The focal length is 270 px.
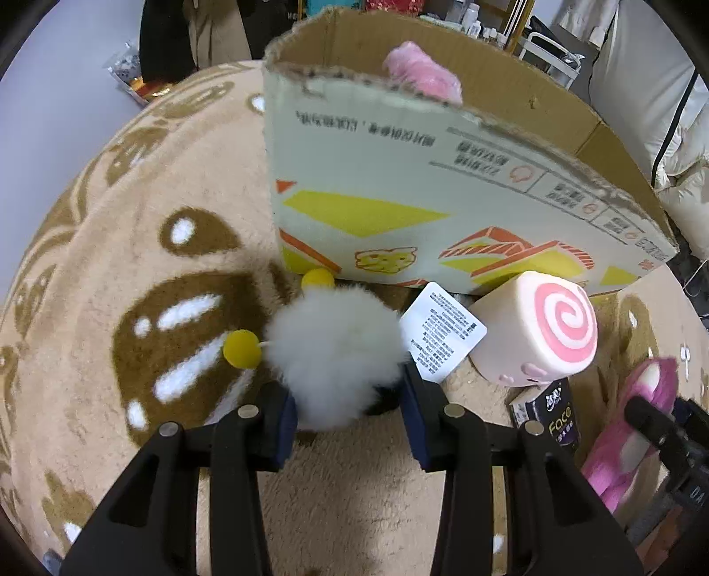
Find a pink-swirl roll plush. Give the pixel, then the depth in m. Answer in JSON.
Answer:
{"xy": [537, 332], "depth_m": 0.098}

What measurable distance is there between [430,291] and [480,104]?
158mm

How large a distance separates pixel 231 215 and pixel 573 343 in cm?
20.5

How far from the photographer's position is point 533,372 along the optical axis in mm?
104

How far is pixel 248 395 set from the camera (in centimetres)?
12.7

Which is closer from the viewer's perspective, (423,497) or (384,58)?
(423,497)

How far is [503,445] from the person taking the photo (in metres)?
0.061

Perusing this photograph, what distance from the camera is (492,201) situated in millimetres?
77

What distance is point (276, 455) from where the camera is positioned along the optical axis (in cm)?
6.2

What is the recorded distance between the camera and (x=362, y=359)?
0.090m

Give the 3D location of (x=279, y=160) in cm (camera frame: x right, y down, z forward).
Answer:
(-2.0, -3.5, 6.8)

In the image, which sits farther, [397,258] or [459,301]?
[459,301]

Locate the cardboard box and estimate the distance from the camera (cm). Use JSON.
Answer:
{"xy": [399, 213], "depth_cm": 8.9}

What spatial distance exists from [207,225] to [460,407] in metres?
0.164

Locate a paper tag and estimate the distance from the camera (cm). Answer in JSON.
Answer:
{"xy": [443, 330], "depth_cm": 13.4}

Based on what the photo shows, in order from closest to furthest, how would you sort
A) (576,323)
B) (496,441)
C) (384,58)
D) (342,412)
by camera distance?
1. (496,441)
2. (342,412)
3. (576,323)
4. (384,58)

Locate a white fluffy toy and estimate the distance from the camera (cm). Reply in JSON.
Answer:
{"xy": [332, 355], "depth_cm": 8.7}

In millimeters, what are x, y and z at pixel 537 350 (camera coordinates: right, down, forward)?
(82, 27, 97)

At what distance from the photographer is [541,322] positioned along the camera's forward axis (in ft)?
0.328

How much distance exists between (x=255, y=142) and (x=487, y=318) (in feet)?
0.661

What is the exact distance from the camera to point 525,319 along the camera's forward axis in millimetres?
101
